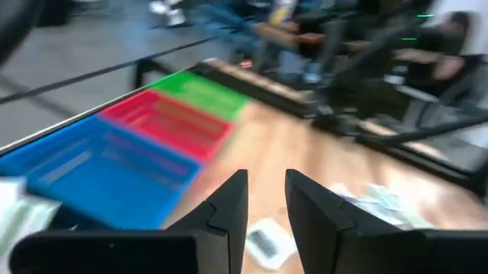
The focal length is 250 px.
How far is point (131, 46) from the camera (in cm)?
296.1
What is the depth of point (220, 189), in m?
0.08
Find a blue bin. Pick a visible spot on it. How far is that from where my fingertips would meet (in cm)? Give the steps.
Where the fingertips would meet: pixel (268, 182), depth ≈ 11.0 cm
Blue bin: pixel (97, 168), depth ≈ 30.6 cm
Ahead = object depth − fingertip depth = 30.6 − 11.0 = 19.6 cm
Right of the fingertips ≈ -19.5 cm
Down from the fingertips ≈ 1.8 cm
Total distance = √(ahead² + right² + down²) = √(19.6² + (-19.5)² + 1.8²) = 27.7 cm
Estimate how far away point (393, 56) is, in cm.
28.9
